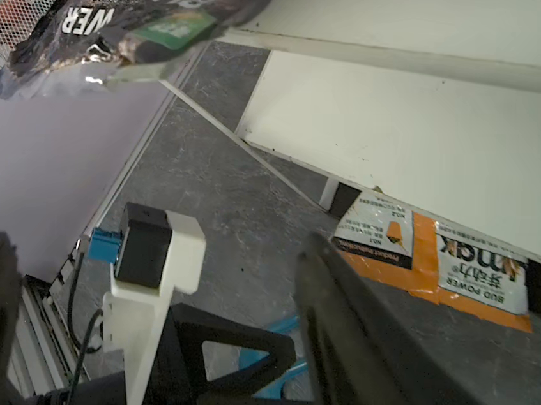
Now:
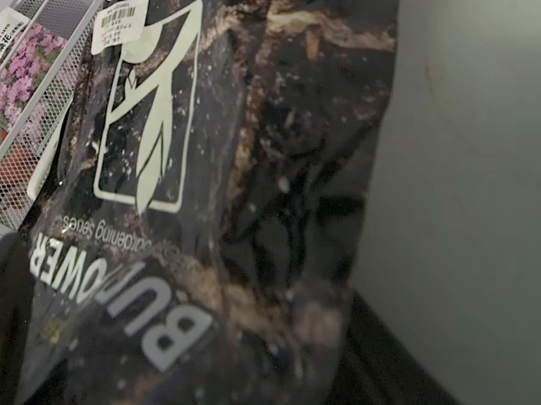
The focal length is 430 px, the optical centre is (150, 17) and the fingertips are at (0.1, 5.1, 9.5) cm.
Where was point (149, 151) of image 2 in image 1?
out of view
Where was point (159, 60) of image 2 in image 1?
out of view
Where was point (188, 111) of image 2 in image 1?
out of view
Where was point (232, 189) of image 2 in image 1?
out of view
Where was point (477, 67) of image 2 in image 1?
out of view
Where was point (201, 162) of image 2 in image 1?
out of view
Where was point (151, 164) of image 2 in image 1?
out of view
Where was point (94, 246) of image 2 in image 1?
[121, 4]
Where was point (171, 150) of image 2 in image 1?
out of view
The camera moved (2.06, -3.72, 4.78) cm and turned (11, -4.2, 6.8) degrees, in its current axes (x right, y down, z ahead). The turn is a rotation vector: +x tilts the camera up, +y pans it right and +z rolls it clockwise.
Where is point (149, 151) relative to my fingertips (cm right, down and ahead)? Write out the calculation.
Match in image 1: out of view, so can't triangulate
Depth: about 12.9 cm
Right of the camera: about 0.0 cm
Down from the camera: about 3.8 cm
Offset = (right, down, depth) - fingertips = (0.0, 3.8, 12.9) - (0.1, 5.1, 9.5) = (-0.1, -1.3, 3.4) cm
Between the fingers? no
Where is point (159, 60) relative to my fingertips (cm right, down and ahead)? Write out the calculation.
Match in image 1: out of view, so can't triangulate
Depth: about 15.2 cm
Right of the camera = (x - centre x) * depth / focal length = (159 - 150) * 15.2 / 430 = 0.3 cm
Down from the camera = (y - centre y) * depth / focal length = (60 - 17) * 15.2 / 430 = 1.5 cm
Offset = (right, down, depth) - fingertips = (0.3, 1.5, 15.2) - (0.1, 5.1, 9.5) = (0.2, -3.6, 5.7) cm
Between the fingers? no
